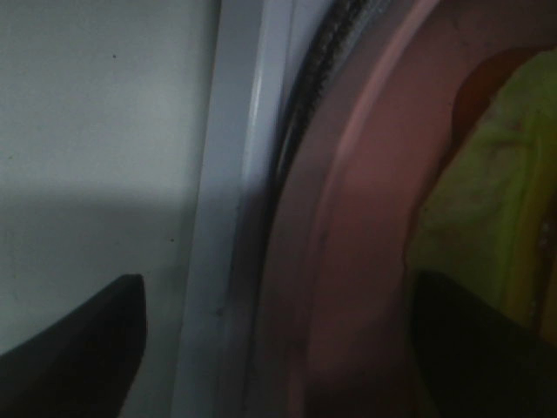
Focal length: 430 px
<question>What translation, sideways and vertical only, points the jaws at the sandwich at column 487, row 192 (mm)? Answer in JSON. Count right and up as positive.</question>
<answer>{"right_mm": 57, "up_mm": 30}</answer>
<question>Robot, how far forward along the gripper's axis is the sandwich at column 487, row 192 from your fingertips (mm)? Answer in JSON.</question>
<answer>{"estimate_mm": 8}</answer>
